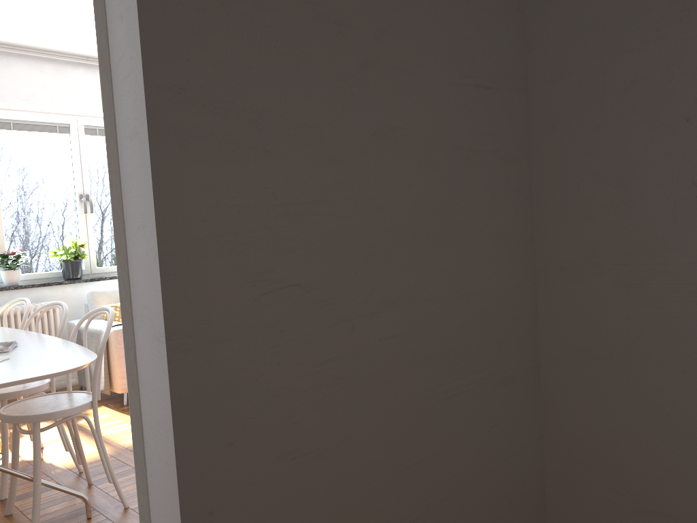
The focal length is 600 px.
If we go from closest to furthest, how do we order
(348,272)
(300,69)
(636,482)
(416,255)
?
(300,69)
(348,272)
(416,255)
(636,482)

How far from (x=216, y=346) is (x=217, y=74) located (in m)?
0.43

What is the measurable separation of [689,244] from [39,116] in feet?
18.0

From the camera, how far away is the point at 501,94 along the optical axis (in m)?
1.54

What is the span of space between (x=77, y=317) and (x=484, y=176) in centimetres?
482

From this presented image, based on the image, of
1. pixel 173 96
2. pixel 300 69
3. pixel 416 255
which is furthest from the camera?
pixel 416 255

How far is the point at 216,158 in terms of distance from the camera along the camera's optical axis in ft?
3.12

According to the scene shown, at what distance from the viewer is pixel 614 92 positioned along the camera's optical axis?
58.0 inches

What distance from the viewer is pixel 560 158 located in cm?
159

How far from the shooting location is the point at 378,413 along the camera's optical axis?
122 centimetres

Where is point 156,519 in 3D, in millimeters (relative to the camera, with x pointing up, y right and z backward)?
(-398, -308, -970)

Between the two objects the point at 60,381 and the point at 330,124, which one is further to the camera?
the point at 60,381

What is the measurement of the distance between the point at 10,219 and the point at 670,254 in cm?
533

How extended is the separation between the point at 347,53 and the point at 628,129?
29.5 inches

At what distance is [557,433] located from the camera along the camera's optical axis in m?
1.67

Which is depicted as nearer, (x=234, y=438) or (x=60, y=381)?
(x=234, y=438)

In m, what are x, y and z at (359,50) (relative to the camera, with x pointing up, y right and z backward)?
(0.43, 0.02, -1.18)

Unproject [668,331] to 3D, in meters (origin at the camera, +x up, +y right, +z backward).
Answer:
(-0.14, 0.76, -1.44)

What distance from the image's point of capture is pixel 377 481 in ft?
3.99

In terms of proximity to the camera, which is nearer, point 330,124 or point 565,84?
point 330,124

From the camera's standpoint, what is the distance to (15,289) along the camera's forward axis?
5.01m

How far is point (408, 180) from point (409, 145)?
0.24 ft

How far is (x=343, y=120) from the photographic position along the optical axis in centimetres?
115
